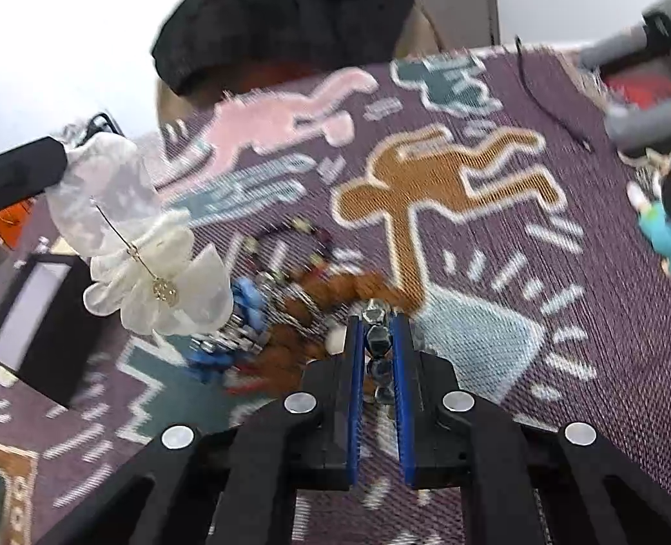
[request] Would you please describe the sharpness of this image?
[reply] Somewhat soft and grainy.
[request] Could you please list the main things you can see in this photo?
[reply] I can see a patterned purple cloth with figures on it, a pile of beaded jewellery, a white fabric flower, a black gripper with blue-edged fingers, and parts of other dark equipment.
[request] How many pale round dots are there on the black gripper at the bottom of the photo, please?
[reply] There are four pale round dots on the gripper.
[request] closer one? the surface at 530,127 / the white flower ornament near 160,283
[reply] the white flower ornament near 160,283
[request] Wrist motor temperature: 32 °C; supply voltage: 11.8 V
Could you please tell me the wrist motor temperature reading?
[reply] The wrist motor temperature is 32 °C.
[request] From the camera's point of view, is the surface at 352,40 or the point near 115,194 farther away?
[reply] the surface at 352,40
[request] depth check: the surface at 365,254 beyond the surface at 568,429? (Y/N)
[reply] Y
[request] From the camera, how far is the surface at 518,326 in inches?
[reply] 8.4 inches
